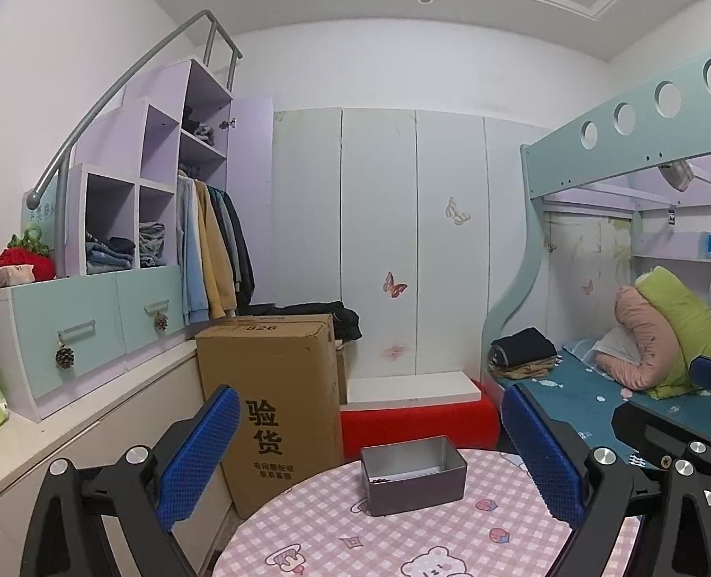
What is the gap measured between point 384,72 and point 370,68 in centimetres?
8.7

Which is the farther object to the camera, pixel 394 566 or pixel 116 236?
pixel 116 236

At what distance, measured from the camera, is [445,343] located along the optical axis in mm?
1732

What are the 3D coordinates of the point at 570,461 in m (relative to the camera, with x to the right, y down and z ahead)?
(0.054, 0.044, 0.062)

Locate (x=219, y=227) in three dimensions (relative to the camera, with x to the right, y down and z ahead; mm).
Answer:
(-588, -264, 1309)

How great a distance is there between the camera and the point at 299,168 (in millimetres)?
1650

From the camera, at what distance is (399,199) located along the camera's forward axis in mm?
1657

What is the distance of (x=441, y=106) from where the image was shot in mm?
1598

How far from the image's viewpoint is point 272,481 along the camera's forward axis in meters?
1.05

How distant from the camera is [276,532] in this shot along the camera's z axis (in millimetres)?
350

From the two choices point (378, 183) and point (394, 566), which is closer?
point (394, 566)

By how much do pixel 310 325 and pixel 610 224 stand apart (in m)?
1.93

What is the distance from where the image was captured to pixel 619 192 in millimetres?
1204

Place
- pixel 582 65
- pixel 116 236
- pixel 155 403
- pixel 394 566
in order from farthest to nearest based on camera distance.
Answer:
pixel 582 65 → pixel 116 236 → pixel 155 403 → pixel 394 566

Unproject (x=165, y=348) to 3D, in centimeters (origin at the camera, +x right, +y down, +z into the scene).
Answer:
(-67.1, 20.4, 100.2)

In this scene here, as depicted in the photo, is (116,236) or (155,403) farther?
(116,236)

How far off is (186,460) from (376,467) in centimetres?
47.3

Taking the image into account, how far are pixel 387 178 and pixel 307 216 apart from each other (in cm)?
46.4

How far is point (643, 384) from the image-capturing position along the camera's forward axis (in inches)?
39.17

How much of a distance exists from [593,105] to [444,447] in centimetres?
238.6

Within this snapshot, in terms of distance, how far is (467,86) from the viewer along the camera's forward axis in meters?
1.58

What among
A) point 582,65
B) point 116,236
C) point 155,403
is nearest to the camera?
point 155,403

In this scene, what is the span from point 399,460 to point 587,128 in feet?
4.83
